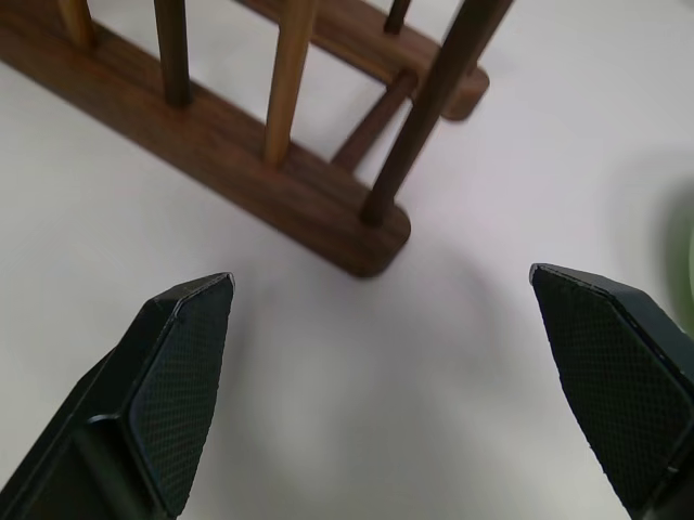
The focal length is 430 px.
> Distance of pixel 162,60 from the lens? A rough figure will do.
Approximately 13 cm
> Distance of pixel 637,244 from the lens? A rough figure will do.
Approximately 19 cm
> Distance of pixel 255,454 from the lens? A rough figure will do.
Approximately 11 cm
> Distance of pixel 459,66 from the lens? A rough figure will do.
Approximately 9 cm
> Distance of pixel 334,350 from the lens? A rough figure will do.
Approximately 14 cm
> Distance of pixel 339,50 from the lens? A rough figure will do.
Approximately 21 cm
